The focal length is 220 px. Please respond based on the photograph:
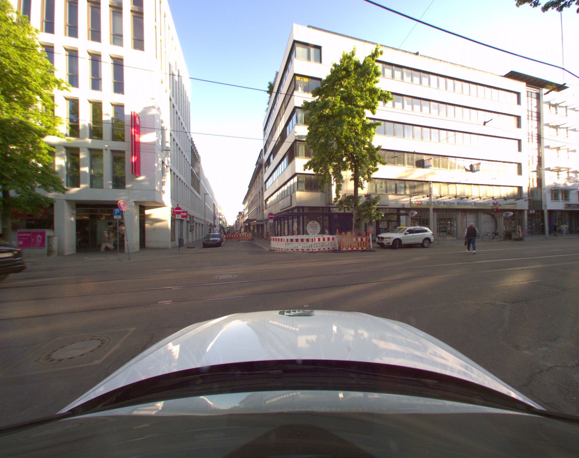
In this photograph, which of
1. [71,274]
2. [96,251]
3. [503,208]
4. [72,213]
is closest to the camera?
[71,274]

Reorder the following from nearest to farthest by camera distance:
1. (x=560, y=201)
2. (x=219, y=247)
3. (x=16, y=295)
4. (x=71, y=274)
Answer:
(x=16, y=295)
(x=71, y=274)
(x=219, y=247)
(x=560, y=201)

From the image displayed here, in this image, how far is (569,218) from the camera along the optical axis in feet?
111

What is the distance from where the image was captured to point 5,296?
18.1 feet

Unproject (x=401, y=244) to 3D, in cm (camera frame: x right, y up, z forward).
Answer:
(856, -135, 1720)

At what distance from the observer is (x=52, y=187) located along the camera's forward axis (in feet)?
43.1

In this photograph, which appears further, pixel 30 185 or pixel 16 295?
pixel 30 185

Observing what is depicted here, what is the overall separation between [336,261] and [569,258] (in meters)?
10.3

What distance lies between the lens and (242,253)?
15.3m

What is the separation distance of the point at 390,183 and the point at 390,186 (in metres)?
0.33

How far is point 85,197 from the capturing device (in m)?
15.2

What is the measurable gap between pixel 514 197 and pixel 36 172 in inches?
1762

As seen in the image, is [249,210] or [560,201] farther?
[249,210]

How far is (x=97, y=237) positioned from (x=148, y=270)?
14432 mm

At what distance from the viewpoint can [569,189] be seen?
3151cm

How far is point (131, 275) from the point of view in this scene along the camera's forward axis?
25.7ft

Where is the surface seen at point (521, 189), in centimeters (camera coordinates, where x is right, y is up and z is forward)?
(3021, 504, 2872)

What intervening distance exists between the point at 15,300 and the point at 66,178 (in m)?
14.5

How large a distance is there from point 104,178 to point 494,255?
81.3 feet

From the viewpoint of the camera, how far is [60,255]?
14.8m

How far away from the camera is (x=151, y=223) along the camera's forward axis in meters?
19.4

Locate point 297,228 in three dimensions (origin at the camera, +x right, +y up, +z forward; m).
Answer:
(0.41, -0.05, 20.63)

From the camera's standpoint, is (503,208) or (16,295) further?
(503,208)
